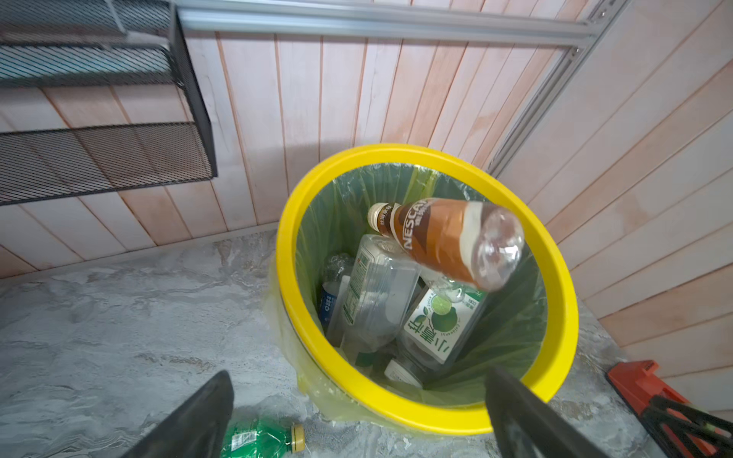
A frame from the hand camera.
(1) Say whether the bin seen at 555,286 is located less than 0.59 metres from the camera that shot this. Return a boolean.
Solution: True
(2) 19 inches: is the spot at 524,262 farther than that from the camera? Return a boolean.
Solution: False
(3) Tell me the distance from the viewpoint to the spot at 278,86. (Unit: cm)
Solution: Approximately 41 centimetres.
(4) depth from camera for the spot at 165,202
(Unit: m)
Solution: Approximately 0.48 metres.
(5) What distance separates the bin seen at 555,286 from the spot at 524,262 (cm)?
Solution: Approximately 4 centimetres.
